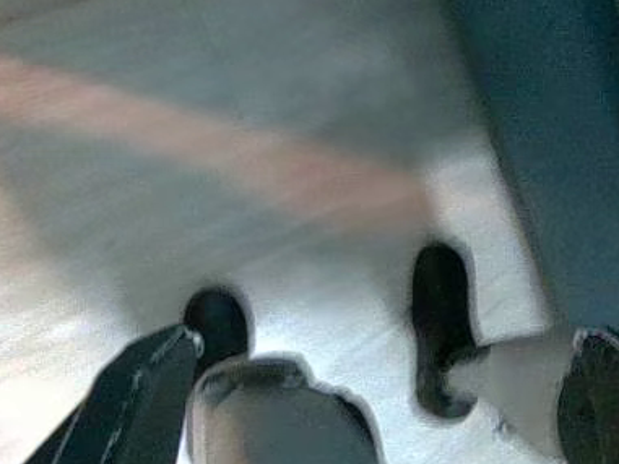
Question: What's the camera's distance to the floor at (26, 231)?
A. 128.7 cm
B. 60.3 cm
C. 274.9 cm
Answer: B. 60.3 cm

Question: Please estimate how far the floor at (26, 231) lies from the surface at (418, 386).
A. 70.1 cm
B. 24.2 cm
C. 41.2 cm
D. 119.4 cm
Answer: C. 41.2 cm

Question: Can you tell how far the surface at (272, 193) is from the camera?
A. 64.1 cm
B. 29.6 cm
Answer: A. 64.1 cm

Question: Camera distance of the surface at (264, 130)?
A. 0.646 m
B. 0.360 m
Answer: A. 0.646 m

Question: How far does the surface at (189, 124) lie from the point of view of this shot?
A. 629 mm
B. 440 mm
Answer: A. 629 mm

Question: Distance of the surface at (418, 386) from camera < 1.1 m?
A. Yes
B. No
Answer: A. Yes

